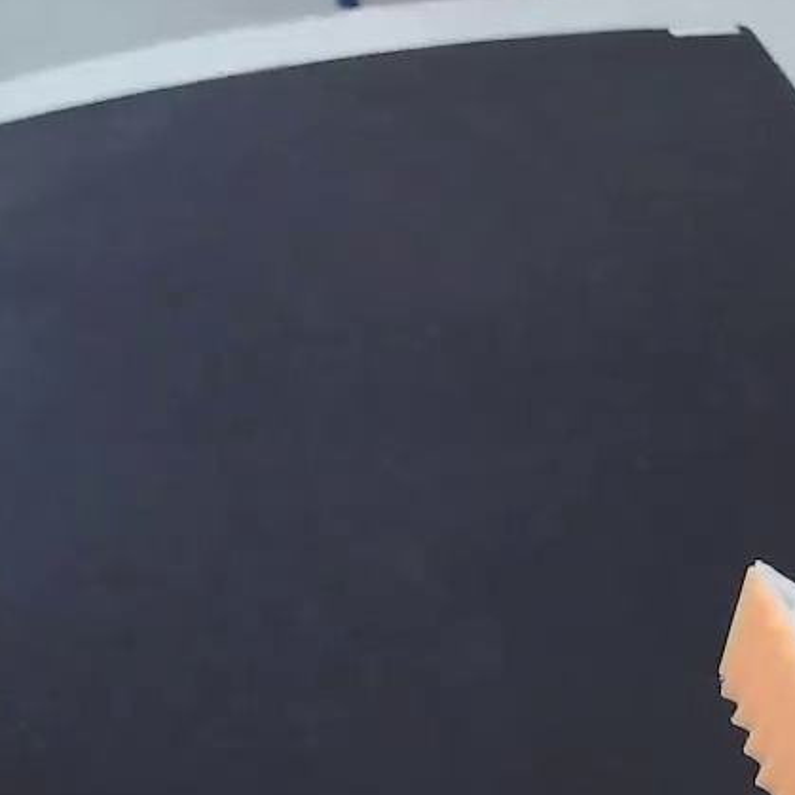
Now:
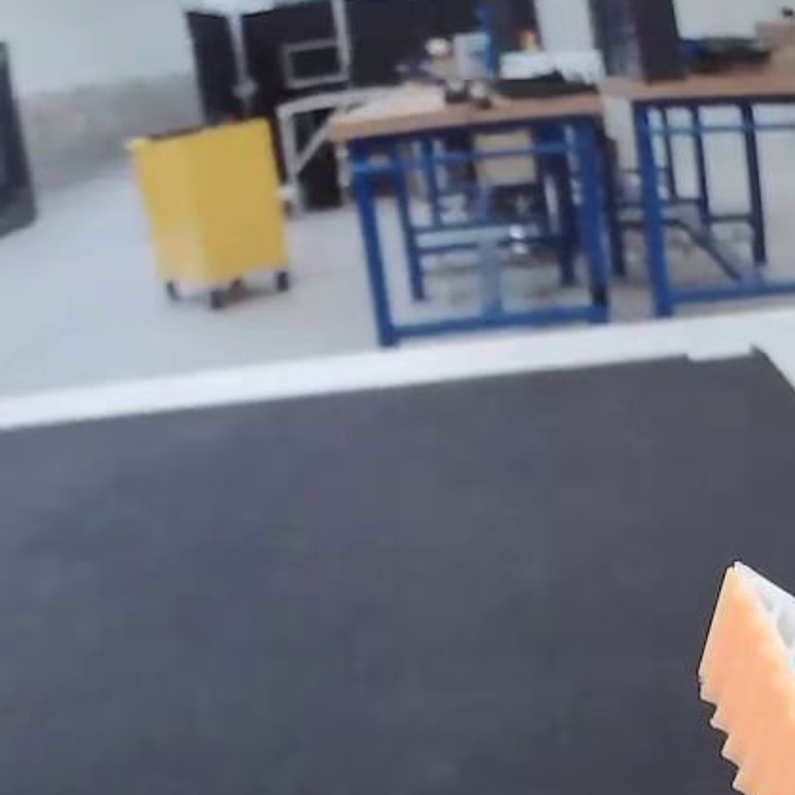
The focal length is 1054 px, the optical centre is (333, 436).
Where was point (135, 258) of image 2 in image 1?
out of view
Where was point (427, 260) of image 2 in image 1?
out of view
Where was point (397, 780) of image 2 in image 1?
[381, 586]
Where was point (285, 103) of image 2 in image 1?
out of view
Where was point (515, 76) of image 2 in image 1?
out of view
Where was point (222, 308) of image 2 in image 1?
out of view
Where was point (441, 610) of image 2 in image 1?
[417, 351]
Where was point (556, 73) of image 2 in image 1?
out of view
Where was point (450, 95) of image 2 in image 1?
out of view
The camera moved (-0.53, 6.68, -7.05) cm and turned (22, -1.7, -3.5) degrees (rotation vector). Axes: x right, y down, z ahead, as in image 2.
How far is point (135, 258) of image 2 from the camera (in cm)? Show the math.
Match in image 1: out of view, so can't triangulate
Depth by eye ≈ 611.6 cm
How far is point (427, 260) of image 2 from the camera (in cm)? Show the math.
Match in image 1: out of view, so can't triangulate
Depth by eye ≈ 494.2 cm
